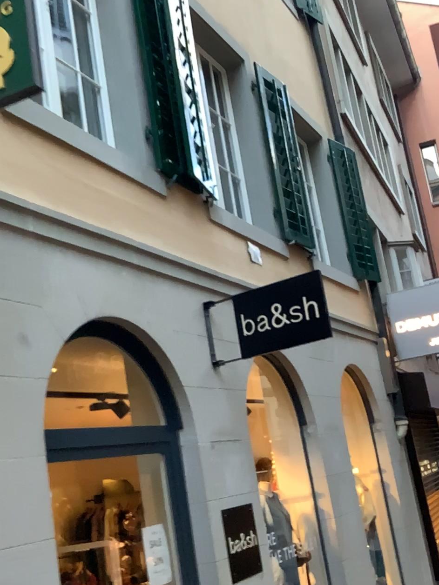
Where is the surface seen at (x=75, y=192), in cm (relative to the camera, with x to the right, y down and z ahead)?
(-70, -49, 368)

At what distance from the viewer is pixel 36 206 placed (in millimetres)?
3356

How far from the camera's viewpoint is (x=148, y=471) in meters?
4.28

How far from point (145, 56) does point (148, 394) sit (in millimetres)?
2169

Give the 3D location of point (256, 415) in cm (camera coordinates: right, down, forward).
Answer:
(24, 81, 490)

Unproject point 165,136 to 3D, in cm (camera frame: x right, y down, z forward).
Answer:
(-33, -97, 472)

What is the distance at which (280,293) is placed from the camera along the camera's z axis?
459 centimetres

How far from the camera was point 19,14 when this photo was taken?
2.47 m

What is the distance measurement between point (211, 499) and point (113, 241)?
1.54m

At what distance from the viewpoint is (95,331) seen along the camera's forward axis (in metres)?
3.73

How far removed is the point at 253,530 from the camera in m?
4.38

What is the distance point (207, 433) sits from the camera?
426 cm

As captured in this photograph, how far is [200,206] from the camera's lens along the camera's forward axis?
4.91m

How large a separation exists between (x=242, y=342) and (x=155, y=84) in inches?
68.4

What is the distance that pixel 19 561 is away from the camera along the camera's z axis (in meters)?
2.74
